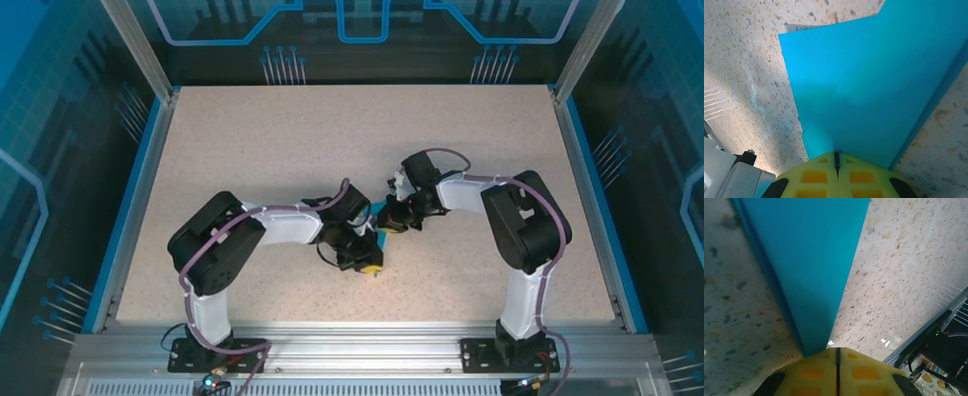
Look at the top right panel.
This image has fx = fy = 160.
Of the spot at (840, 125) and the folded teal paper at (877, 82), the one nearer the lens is the folded teal paper at (877, 82).
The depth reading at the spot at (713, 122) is 399 millimeters.
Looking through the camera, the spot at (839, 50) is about 66 millimeters away.
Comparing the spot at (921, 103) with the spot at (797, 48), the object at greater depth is the spot at (797, 48).
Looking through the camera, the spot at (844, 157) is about 82 millimeters away.
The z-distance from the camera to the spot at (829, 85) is 76 millimeters.
